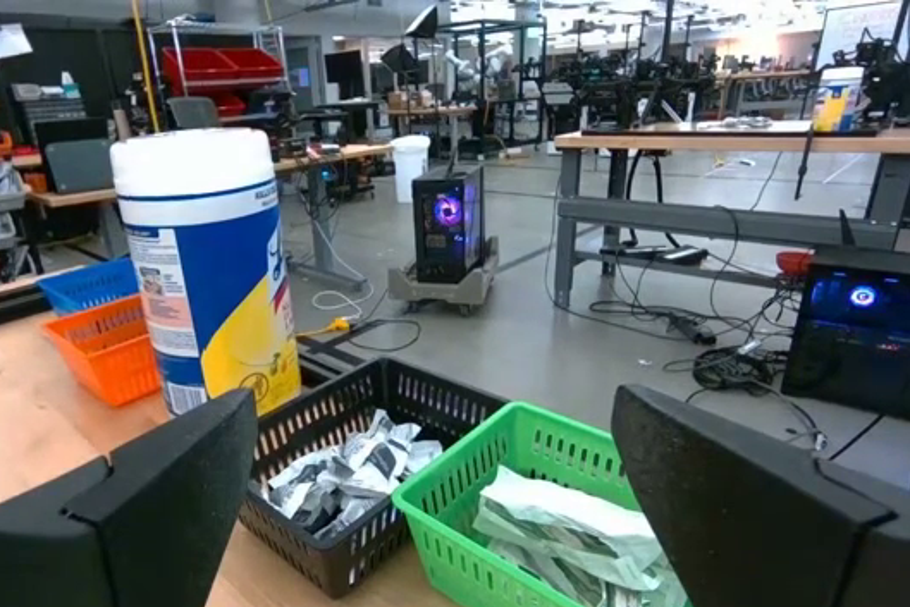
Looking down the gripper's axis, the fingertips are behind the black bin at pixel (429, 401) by twenty-four centimetres.
